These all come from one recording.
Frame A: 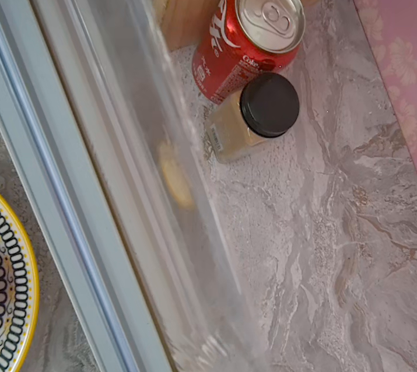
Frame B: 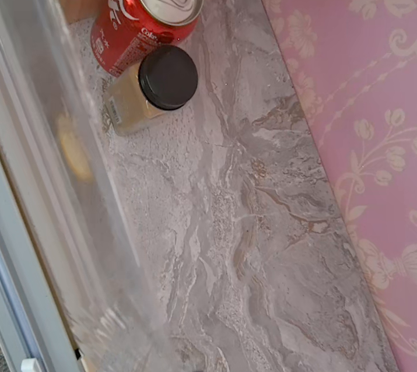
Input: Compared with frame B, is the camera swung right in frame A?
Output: no
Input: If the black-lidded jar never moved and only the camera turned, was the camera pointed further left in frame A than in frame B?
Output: yes
